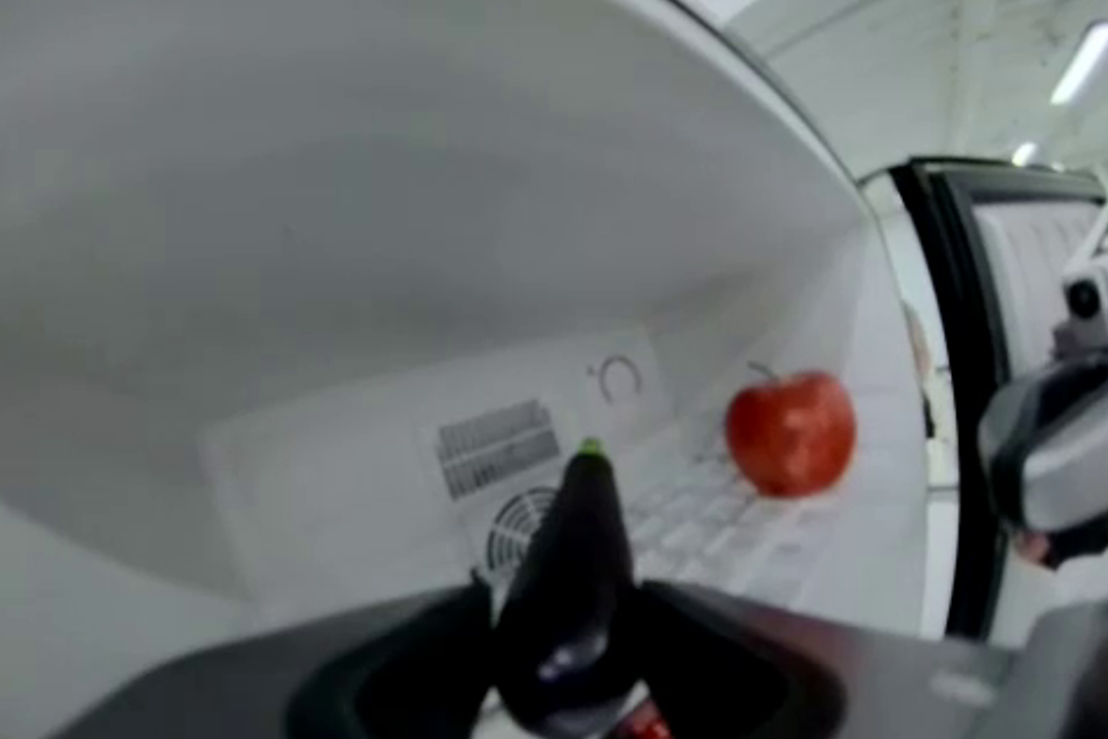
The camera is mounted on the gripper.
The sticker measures 5 centimetres across.
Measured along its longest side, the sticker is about 8 centimetres.
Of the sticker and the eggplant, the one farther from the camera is the sticker.
